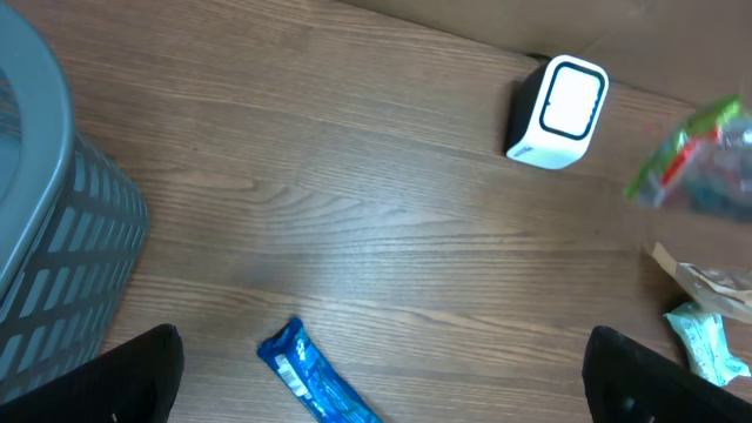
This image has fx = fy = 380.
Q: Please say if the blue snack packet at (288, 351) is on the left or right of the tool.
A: left
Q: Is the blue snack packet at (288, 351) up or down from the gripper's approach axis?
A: down
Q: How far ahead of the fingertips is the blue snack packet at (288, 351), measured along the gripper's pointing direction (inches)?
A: ~9 in
